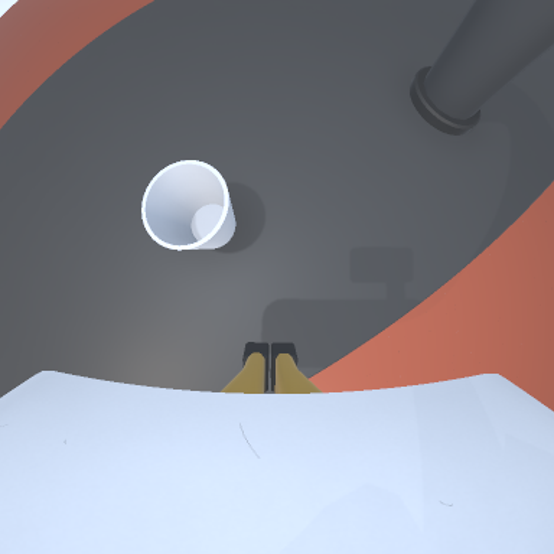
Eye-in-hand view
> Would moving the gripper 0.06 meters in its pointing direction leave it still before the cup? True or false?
True.
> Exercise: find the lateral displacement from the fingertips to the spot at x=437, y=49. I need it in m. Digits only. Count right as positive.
+0.226
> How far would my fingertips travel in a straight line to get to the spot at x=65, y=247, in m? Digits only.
0.294
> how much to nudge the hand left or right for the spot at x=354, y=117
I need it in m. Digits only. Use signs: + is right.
+0.089
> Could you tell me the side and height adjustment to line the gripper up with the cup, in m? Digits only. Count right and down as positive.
-0.073, -0.080
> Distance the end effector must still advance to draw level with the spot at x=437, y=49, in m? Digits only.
0.178
